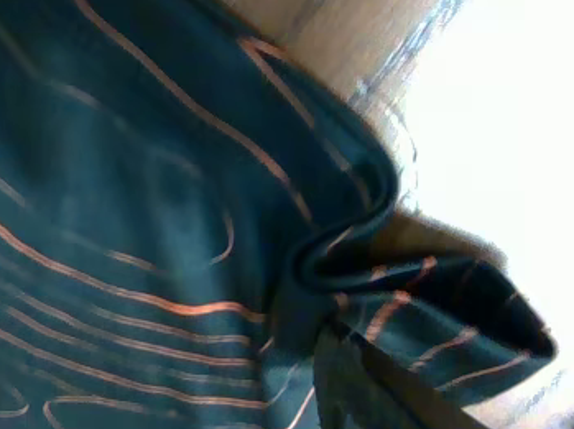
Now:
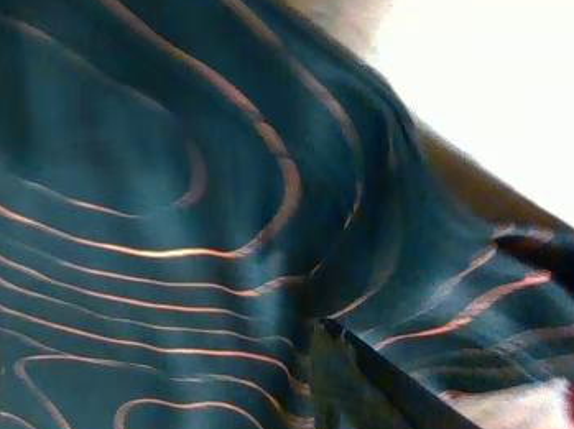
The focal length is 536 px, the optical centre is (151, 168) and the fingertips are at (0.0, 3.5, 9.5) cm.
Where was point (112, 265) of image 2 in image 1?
[147, 315]
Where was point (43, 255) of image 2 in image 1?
[78, 302]
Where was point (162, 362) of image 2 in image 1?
[188, 409]
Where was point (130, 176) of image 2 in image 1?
[165, 233]
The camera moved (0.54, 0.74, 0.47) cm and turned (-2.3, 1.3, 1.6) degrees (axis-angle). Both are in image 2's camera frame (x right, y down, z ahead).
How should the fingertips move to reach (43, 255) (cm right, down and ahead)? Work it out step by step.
In image 1: (78, 302)
Lens distortion: small
Without the rotation = (78, 302) rotated by (2.3, -1.3, -1.6) degrees = (70, 282)
Disparity in x = 70 - 43 = 27 px
Pixels from centre = 70 - 151 = -81 px
Depth = (focal length · move right - pixels from centre · move ahead) / disparity = (536 · 0.54 - (-81) · 0.47) / 27 = (289.44 - (-38.07)) / 27 = 327.51 / 27 = 12.1 cm
Right of the camera = (x - centre x) · depth / focal length = (43 - 151) · 12.1 / 536 = -2.4 cm
Down from the camera = (y - centre y) · depth / focal length = (255 - 168) · 12.1 / 536 = 2.0 cm
From the fingertips = (right, down, depth) - fingertips = (-2.4, 2.0, 12.1) - (0.0, 3.5, 9.5) = (-2.4, -1.5, 2.6) cm
Would the fingertips close on that exact spot? no
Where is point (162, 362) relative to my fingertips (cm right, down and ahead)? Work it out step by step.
In image 1: (188, 409)
Lens distortion: small
Without the rotation = (188, 409) rotated by (2.3, -1.3, -1.6) degrees = (182, 382)
Disparity in x = 182 - 162 = 20 px
Pixels from centre = 182 - 151 = 31 px
Depth = (focal length · move right - pixels from centre · move ahead) / disparity = (536 · 0.54 - 31 · 0.47) / 20 = (289.44 - 14.57) / 20 = 274.87 / 20 = 13.7 cm
Right of the camera = (x - centre x) · depth / focal length = (162 - 151) · 13.7 / 536 = 0.3 cm
Down from the camera = (y - centre y) · depth / focal length = (362 - 168) · 13.7 / 536 = 5.0 cm
From the fingertips = (right, down, depth) - fingertips = (0.3, 5.0, 13.7) - (0.0, 3.5, 9.5) = (0.3, 1.5, 4.2) cm
Would the fingertips close on that exact spot? no
